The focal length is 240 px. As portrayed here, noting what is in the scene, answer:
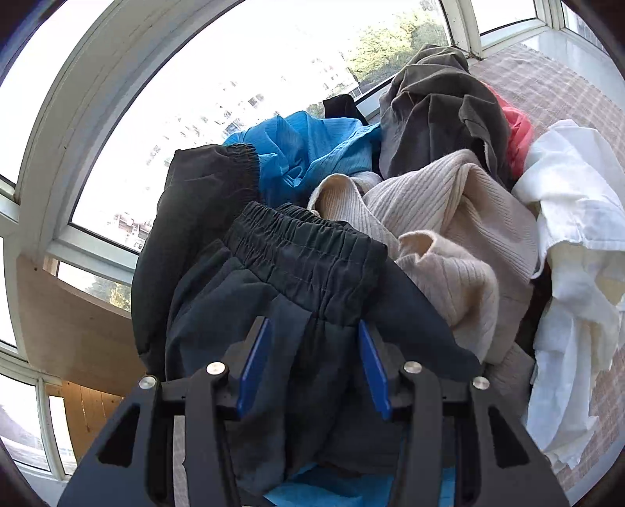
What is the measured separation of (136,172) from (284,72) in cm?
27.0

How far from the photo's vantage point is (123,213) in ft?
1.001

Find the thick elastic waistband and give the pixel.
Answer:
[309, 238]

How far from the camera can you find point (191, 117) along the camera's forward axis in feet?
0.869

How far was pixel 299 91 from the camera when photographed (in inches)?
12.18

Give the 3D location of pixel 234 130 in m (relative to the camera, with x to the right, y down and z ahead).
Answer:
(-0.119, -0.199, 0.315)

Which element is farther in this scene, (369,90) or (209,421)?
(369,90)

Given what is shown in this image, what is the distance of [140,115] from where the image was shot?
8.56 inches

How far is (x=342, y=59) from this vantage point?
286mm

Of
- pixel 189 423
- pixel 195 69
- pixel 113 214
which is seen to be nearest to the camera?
pixel 189 423

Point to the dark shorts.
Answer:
(301,281)

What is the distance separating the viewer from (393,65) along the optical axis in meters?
0.319

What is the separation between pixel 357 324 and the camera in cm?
10.3

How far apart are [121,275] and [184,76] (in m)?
0.376

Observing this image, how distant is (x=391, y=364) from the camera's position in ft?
0.242

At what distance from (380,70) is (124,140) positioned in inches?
17.17

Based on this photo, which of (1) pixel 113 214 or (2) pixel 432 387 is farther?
(1) pixel 113 214

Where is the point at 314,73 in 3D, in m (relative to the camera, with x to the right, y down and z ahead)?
(0.003, -0.294, 0.292)

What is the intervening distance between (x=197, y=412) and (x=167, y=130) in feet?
1.162
